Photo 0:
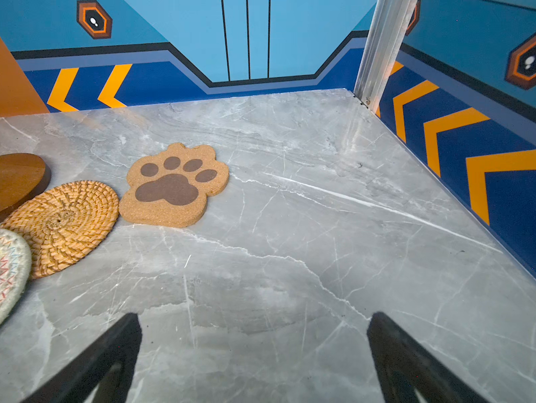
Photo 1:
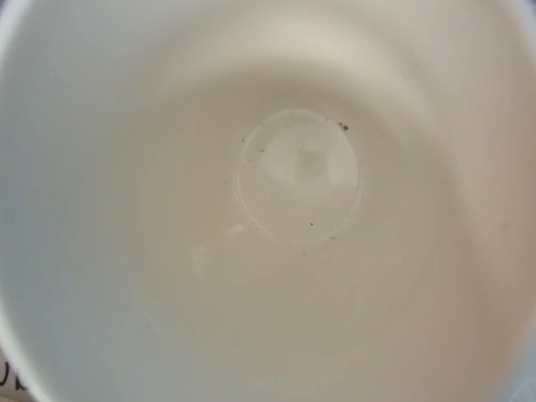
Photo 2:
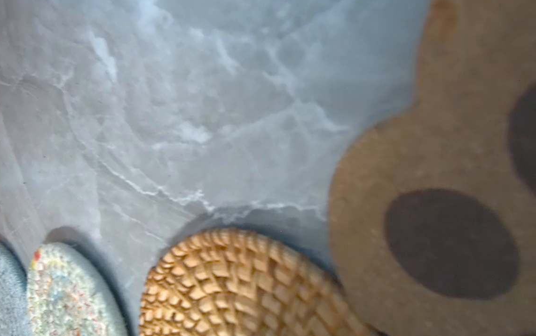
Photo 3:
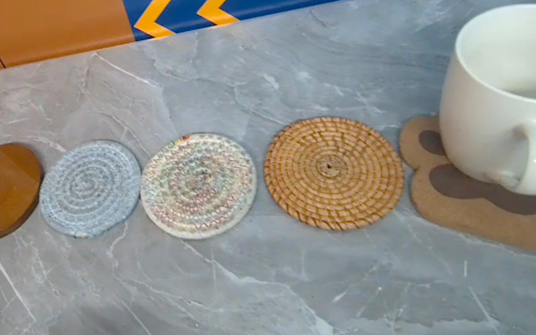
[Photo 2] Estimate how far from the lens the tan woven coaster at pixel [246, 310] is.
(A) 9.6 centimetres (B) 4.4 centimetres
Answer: A
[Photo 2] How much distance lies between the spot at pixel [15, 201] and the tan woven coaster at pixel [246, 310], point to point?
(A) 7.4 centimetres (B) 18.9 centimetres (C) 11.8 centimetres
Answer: B
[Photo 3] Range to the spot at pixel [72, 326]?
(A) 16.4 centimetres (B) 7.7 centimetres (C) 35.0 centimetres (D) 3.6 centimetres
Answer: C
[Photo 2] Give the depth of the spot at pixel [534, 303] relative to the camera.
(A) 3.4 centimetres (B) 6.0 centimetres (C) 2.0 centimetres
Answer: B
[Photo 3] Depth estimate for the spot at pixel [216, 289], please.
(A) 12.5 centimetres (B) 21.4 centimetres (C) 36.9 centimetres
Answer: C
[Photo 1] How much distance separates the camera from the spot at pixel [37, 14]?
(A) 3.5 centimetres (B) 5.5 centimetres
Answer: B
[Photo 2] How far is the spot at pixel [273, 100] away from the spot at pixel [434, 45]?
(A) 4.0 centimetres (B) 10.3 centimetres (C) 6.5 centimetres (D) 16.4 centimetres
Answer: A
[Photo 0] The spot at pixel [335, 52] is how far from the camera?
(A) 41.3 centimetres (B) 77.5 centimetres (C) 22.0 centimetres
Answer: A
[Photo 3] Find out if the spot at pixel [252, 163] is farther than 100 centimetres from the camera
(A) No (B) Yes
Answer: A
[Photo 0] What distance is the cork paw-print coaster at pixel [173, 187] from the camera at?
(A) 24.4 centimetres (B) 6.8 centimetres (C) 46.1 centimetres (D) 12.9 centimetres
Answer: A
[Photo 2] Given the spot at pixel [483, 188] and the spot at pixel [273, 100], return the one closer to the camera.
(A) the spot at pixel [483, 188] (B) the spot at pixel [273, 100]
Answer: A
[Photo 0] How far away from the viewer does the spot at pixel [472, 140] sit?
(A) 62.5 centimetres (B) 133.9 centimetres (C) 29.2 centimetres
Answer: C
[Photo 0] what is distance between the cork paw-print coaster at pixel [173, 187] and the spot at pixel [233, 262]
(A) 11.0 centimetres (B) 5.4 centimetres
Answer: A
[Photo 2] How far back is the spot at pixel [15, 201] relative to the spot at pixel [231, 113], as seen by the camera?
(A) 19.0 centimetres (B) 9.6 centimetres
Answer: B
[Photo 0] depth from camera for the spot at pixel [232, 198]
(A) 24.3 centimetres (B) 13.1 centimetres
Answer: A
